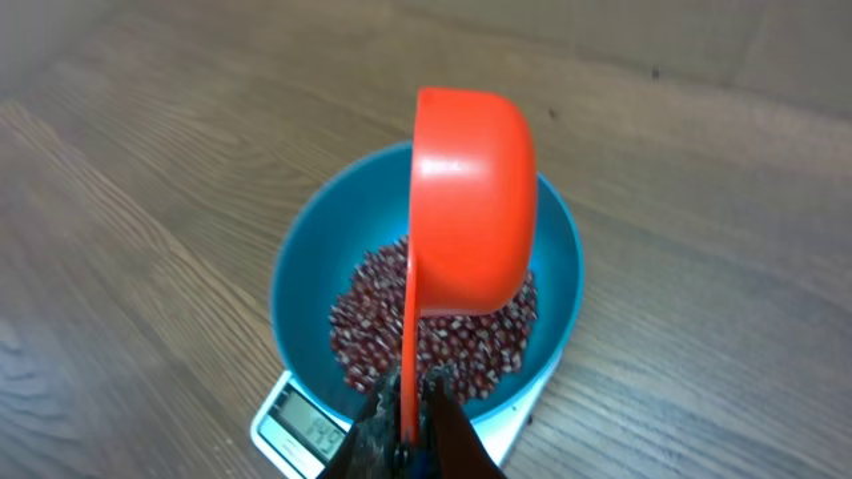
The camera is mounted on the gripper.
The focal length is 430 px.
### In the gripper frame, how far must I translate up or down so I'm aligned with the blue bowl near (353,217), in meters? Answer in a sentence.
For the arm to point straight at the blue bowl near (353,217), its up/down shift in the end effector's frame is 0.037 m down.

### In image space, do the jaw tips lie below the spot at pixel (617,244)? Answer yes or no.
Yes.

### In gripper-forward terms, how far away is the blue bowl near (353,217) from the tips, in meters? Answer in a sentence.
In the gripper's forward direction, the gap from the tips to the blue bowl near (353,217) measures 0.196 m.

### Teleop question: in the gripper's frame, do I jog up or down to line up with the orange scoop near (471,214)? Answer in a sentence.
For pointing at the orange scoop near (471,214), the required vertical shift in the end effector's frame is up.

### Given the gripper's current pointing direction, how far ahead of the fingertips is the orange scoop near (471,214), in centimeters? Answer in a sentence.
The remaining forward travel before the fingers are even with the orange scoop near (471,214) is 1.5 cm.

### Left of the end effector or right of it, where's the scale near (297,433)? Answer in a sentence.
To center on the scale near (297,433), the arm must translate left.

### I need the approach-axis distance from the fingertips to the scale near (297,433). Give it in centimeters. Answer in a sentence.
To be level with the scale near (297,433), the gripper must still advance 13.5 cm.

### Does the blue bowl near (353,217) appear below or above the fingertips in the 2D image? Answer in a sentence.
In the 2D image, the blue bowl near (353,217) is above the fingertips.

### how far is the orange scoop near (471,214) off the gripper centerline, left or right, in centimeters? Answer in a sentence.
Measured sideways from the fingers, the position of the orange scoop near (471,214) is 1.1 cm right.

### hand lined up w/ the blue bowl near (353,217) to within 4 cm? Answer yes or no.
no

